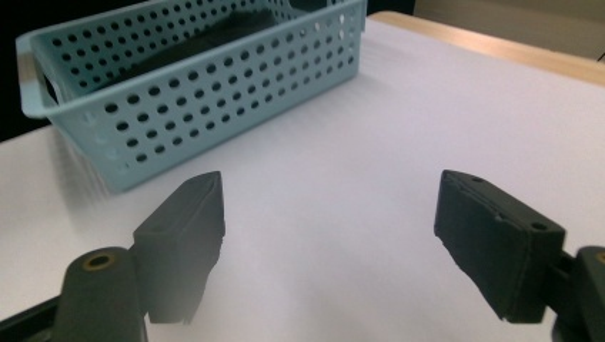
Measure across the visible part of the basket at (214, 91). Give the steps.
Real size: about 26.7 cm
Edges: (48, 118), (359, 39)
Apparent size = sqrt((359 - 48)^2 + (118 - 39)^2) = 321 px
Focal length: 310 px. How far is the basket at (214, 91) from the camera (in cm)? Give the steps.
Distance = focal length * real size / apparent size = 310 * 26.7 / 321 = 25.8 cm
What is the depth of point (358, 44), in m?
0.32
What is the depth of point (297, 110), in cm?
31.1
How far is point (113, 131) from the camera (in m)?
0.21
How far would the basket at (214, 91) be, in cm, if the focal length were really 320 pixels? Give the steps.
Distance = focal length * real size / apparent size = 320 * 26.7 / 321 = 26.6 cm
